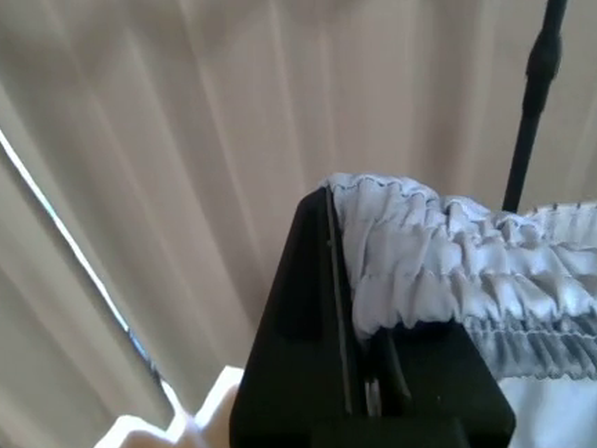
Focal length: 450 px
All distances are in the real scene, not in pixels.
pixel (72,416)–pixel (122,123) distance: 25.6 inches
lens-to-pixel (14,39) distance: 20.4 inches
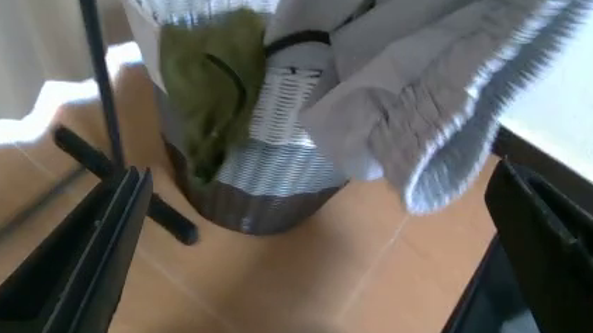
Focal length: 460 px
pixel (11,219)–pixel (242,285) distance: 18.0 inches
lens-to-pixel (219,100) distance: 22.0 inches
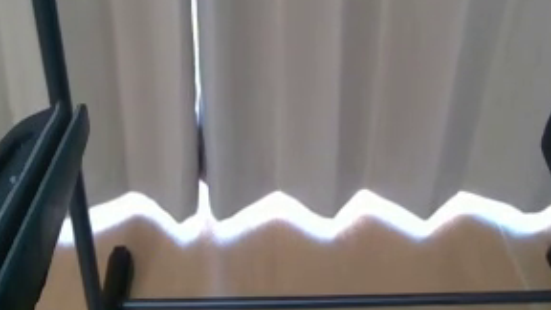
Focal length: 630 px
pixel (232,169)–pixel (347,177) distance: 7.6 inches
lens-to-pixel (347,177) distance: 41.7 inches
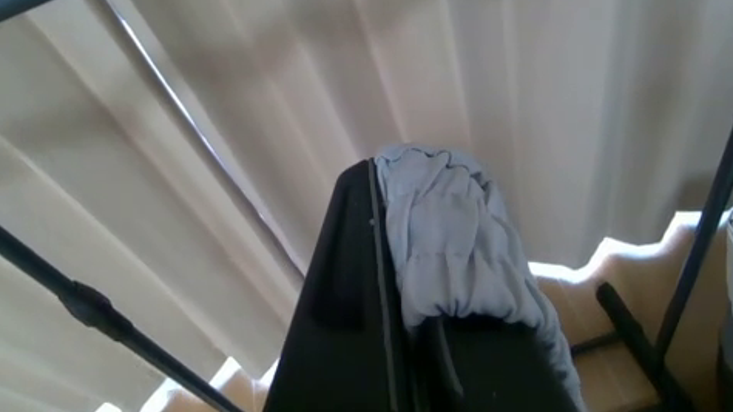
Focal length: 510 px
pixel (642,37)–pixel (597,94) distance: 3.9 inches
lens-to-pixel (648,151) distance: 37.1 inches
